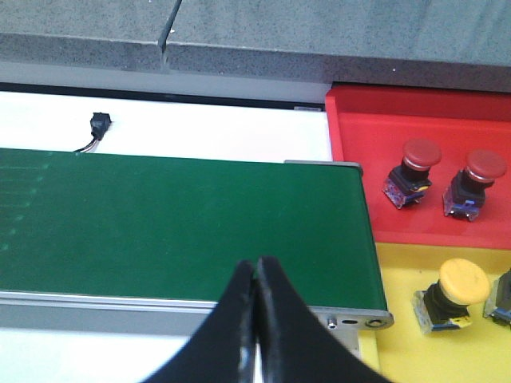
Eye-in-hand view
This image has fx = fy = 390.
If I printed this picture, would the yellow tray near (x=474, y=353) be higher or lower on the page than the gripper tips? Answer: Lower.
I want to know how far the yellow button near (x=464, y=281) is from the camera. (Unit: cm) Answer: 30.7 cm.
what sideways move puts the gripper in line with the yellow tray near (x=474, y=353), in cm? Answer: 18.9 cm to the right.
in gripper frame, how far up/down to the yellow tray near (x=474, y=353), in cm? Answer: 19.0 cm down.
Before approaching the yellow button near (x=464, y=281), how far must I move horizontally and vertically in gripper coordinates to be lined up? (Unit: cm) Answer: 15.9 cm to the right, 10.8 cm down.
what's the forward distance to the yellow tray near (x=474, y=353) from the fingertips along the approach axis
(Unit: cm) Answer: 17.5 cm.
